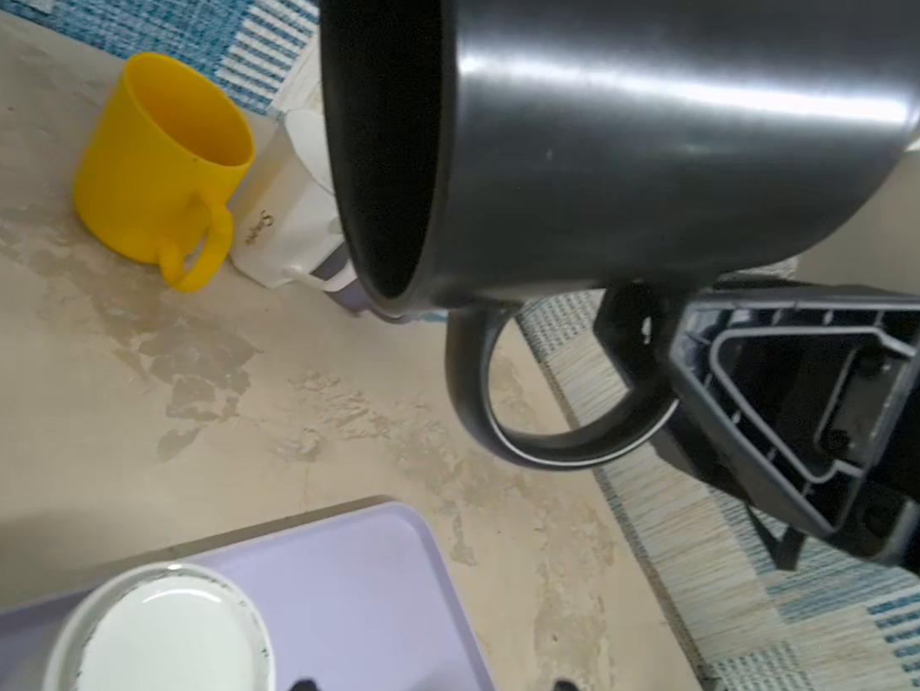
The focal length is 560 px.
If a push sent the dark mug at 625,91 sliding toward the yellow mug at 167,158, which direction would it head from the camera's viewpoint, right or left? left
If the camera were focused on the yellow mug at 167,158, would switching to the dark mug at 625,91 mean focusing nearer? yes
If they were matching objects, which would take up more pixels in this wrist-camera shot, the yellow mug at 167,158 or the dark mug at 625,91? the dark mug
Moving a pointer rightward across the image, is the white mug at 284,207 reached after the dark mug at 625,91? no
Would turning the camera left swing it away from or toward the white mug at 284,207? toward
